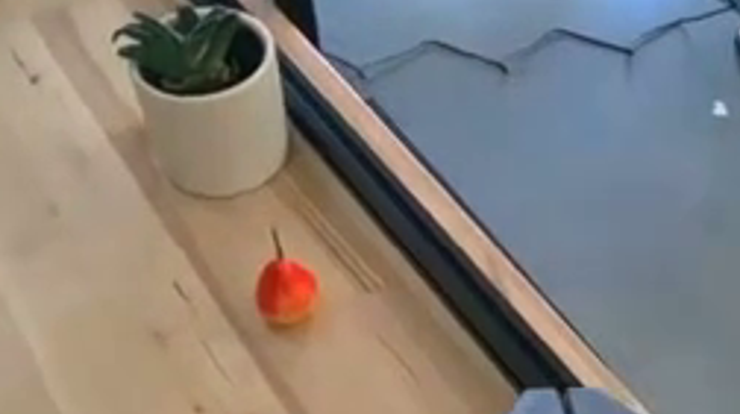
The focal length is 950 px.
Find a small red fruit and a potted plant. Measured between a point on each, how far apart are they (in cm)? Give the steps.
Small red fruit: at (286, 283), depth ≈ 46.6 cm
Potted plant: at (204, 54), depth ≈ 49.1 cm
Gap across the image ≈ 12.7 cm
Depth gap = 49.1 - 46.6 = 2.5 cm
Straight-line distance = √(gap across the image² + depth gap²) = √(12.7² + 2.5²) = 12.9 cm
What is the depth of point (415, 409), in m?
0.453
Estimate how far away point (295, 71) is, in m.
0.578
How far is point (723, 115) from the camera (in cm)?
187.0
